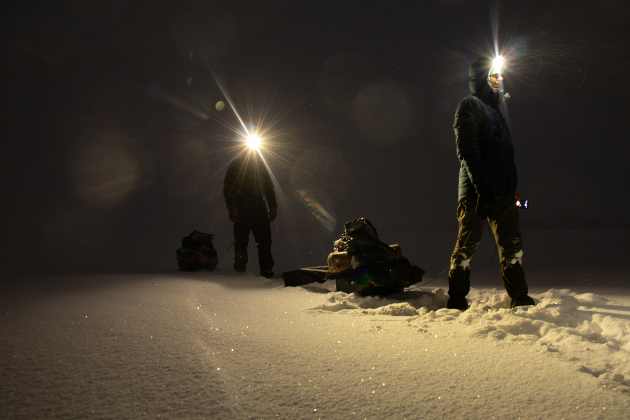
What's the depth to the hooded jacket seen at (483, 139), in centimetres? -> ~284.2 cm
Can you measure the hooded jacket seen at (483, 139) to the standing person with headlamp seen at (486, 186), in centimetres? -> ~37.5 cm
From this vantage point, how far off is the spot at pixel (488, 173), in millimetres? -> ~2758 mm
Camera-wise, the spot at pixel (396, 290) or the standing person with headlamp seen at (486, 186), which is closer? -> the standing person with headlamp seen at (486, 186)
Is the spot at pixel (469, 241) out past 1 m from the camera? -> yes
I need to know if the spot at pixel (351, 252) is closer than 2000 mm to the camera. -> no
